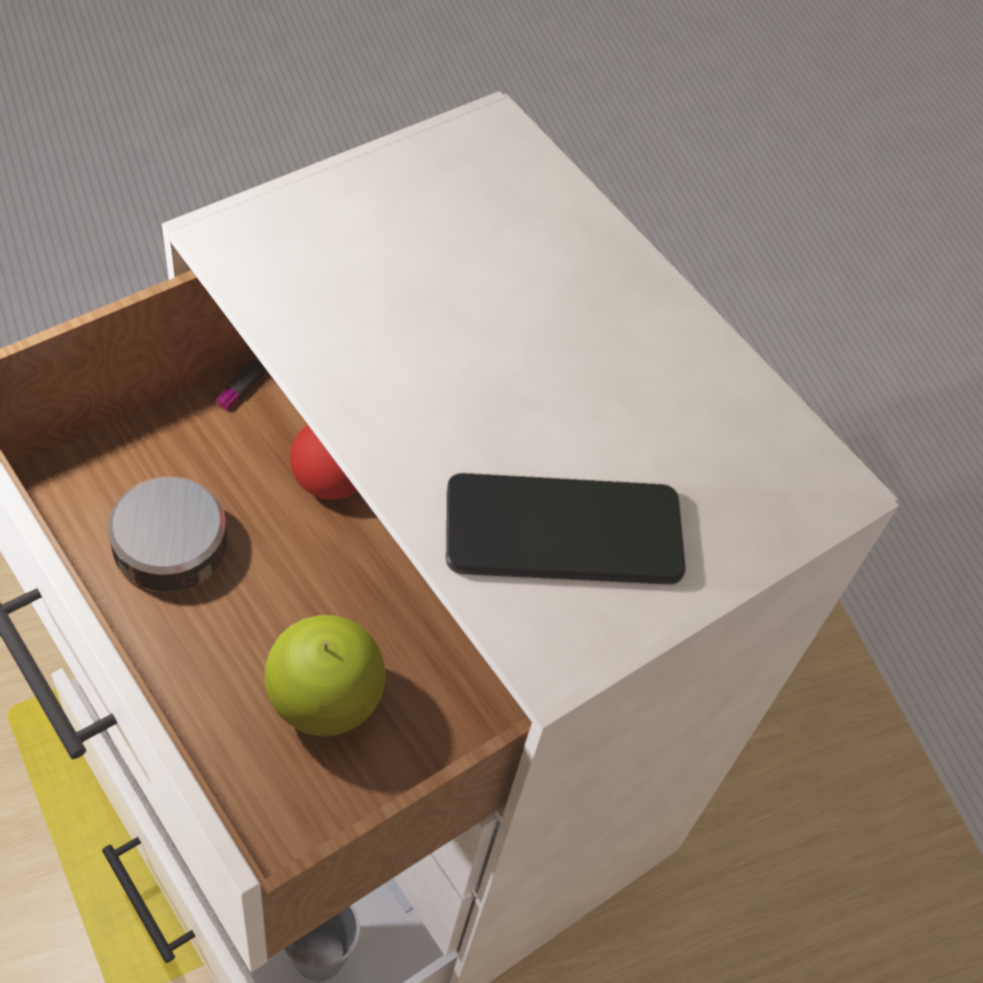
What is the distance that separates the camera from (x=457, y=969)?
4.191ft

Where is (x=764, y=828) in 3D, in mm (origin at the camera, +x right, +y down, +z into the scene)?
(300, 370, 1535)

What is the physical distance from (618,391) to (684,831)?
638mm

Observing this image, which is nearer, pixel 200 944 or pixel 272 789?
pixel 272 789

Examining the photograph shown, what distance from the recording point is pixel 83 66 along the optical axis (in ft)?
9.88

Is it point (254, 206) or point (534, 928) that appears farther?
point (534, 928)

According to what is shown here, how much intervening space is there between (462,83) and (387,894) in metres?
2.14

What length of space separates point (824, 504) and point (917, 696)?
1559mm

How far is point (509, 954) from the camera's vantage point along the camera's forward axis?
4.450 ft

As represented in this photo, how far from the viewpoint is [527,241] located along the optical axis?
1043 mm

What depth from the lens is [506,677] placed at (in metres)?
0.84

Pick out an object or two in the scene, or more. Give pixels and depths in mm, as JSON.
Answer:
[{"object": "phone", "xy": [563, 529], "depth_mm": 894}]

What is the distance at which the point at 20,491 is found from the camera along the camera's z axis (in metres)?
0.92

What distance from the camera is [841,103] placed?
3.21 m

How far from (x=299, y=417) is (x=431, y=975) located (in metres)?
0.53

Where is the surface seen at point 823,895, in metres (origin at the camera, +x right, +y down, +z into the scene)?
(0.357, 0.434, 1.500)

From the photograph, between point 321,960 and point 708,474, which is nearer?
point 708,474

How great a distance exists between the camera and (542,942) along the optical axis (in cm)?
142.2
